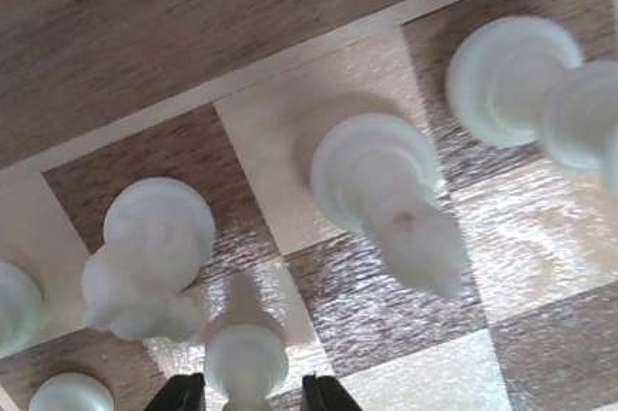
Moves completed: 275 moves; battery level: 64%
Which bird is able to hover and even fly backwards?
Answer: The hummingbird
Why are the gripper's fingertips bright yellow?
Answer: They aren't yellow; they're black.
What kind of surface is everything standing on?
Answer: A wooden chessboard
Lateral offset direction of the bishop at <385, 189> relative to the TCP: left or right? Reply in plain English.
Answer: To line up with the bishop at <385, 189>, the gripper must shift right.
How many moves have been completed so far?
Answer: 275 moves have been completed.
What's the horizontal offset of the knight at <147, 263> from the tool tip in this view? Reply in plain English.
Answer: To be in line with the knight at <147, 263>, the fingertips should slide 1.4 centimetres left.
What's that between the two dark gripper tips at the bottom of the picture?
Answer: It's a white pawn.
